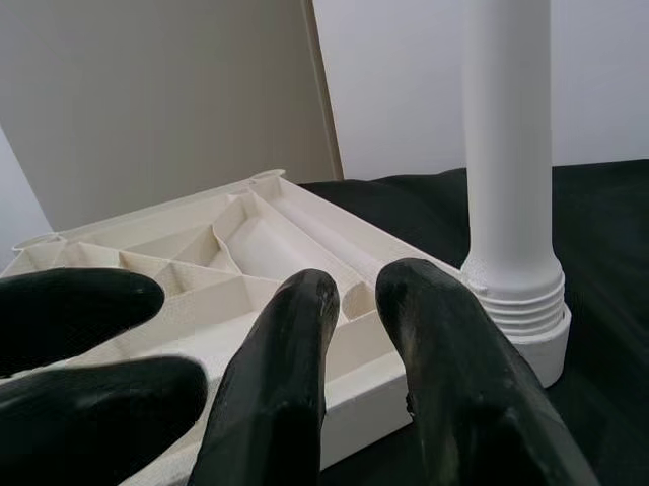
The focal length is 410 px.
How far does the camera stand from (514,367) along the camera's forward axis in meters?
0.061

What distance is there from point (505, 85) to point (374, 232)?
0.132 m

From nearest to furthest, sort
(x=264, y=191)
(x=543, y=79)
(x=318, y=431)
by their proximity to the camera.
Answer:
(x=318, y=431), (x=543, y=79), (x=264, y=191)

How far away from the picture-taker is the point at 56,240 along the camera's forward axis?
1.263 ft

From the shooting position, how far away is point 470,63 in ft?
0.605

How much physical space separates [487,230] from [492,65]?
77 millimetres

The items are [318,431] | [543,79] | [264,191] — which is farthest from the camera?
[264,191]

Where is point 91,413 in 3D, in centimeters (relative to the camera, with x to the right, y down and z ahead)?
(-4.3, 3.3, 7.6)

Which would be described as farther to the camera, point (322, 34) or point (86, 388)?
point (322, 34)

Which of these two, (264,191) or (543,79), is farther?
(264,191)

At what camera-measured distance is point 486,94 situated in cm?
18.4

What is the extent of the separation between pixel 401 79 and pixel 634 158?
297 millimetres

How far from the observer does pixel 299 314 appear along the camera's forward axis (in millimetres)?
75

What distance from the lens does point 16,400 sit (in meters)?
0.074

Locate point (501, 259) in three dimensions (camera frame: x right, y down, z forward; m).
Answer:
(0.088, 0.011, 0.206)

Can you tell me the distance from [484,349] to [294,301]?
3.5cm

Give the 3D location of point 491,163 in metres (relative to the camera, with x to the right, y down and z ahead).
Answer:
(0.078, -0.034, 0.193)

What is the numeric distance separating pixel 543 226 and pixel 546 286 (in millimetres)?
30

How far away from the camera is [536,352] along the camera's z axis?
0.200 metres

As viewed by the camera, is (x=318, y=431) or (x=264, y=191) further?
(x=264, y=191)

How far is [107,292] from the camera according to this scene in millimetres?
124

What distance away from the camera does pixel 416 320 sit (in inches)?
2.98

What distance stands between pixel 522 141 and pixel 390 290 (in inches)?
5.18
